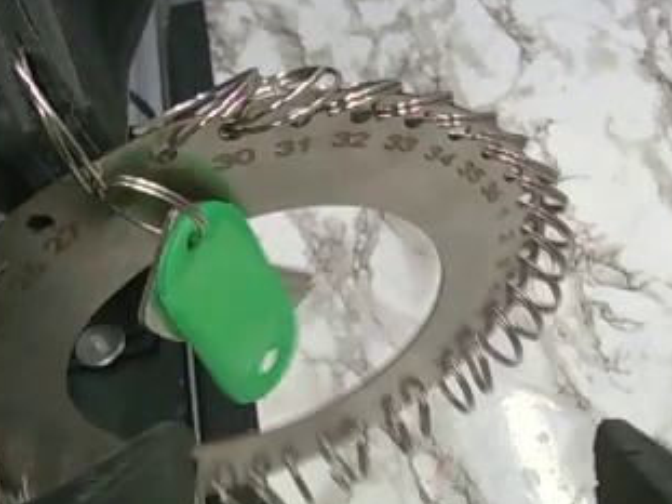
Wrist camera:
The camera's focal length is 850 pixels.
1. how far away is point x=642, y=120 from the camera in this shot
54.9 cm
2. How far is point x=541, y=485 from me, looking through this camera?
40.8 cm
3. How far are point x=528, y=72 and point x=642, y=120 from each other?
9.1 cm
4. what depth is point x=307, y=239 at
54.4 cm
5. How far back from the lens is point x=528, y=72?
59.8 cm
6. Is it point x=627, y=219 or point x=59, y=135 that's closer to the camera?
point x=59, y=135
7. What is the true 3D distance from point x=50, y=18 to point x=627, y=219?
42.2 cm
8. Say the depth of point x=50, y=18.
14.0 cm
